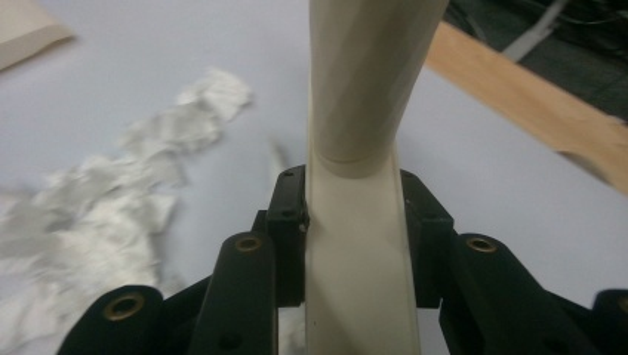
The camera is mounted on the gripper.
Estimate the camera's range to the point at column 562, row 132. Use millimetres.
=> 261 millimetres.
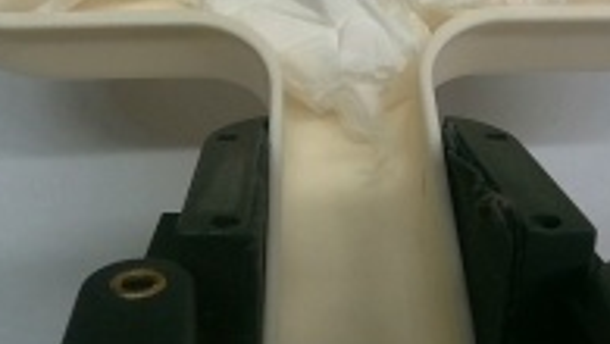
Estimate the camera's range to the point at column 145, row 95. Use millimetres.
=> 187 millimetres.
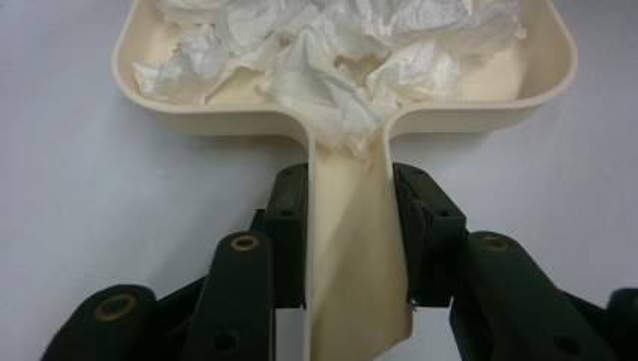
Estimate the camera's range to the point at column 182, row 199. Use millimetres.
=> 138 millimetres.
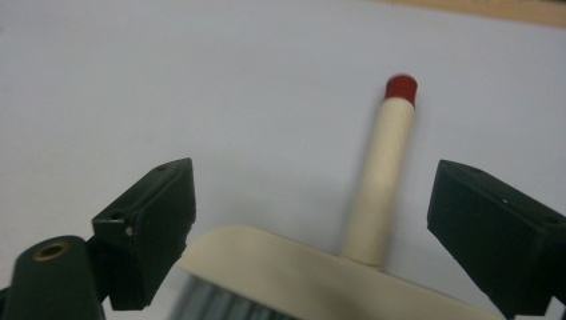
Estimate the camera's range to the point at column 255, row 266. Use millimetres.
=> 146 millimetres.
